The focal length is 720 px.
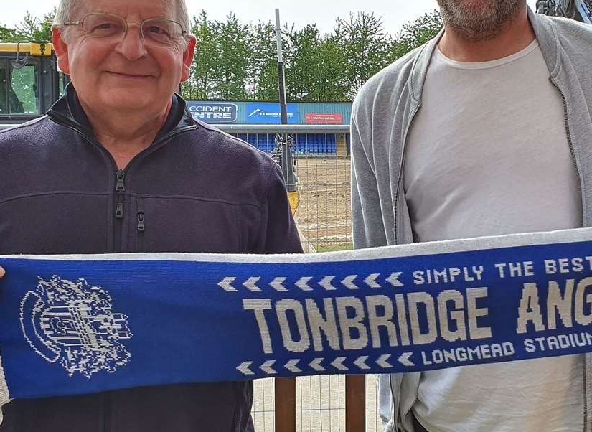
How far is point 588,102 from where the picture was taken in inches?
65.6

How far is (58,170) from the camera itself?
1589 mm

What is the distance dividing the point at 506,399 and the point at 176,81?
1050 millimetres

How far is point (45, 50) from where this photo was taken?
10.3 meters

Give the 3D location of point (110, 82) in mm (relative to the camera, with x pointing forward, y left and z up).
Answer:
(1590, 391, 283)

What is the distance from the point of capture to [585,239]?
152 cm

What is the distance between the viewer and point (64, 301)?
5.29ft

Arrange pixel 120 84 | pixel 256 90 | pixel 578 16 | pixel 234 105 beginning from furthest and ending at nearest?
pixel 256 90
pixel 234 105
pixel 578 16
pixel 120 84

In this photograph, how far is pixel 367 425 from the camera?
4987 mm

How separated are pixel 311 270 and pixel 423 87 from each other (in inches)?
23.5

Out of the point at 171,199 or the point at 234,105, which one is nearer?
the point at 171,199

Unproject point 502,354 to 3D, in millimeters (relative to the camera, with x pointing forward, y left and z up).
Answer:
(1612, -470, -317)

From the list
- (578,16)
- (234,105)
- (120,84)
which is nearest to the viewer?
(120,84)

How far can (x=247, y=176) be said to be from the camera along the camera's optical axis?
166 centimetres

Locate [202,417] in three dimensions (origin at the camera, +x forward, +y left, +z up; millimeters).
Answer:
(1627, 201, -441)

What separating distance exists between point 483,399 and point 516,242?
1.32 feet

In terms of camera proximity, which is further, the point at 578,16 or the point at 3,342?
the point at 578,16

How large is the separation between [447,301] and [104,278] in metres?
0.74

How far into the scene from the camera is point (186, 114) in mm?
1709

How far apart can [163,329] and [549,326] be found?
0.86 meters

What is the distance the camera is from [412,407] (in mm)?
1829

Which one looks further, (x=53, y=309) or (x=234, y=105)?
(x=234, y=105)

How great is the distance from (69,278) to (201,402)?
0.39 meters
